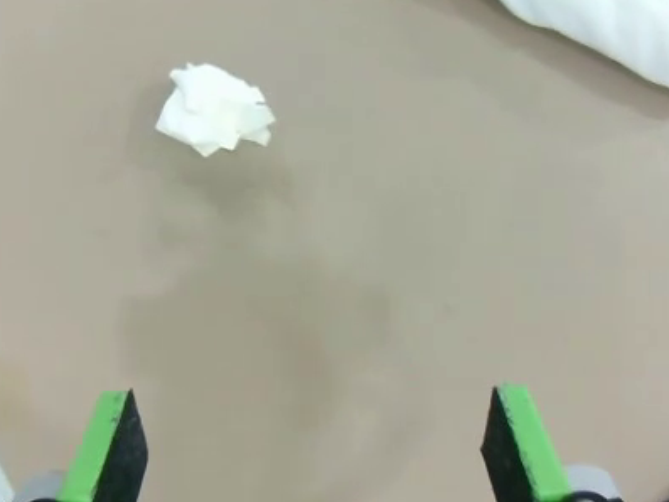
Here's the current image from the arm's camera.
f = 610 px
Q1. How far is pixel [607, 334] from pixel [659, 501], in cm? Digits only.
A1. 15.9

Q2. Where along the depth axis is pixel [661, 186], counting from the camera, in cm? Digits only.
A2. 42.6

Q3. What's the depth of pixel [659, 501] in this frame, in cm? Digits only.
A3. 42.4

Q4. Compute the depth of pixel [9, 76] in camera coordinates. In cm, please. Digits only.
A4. 35.2

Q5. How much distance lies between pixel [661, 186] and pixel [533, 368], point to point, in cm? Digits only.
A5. 17.5

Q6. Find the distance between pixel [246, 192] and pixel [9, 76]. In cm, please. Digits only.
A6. 17.9

